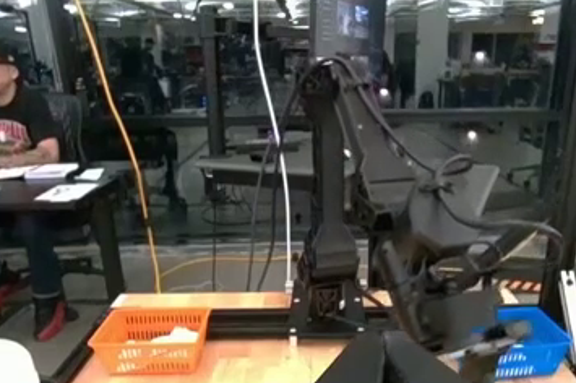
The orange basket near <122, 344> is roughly 16.5 cm across.
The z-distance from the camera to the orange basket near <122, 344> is 74.1 cm.
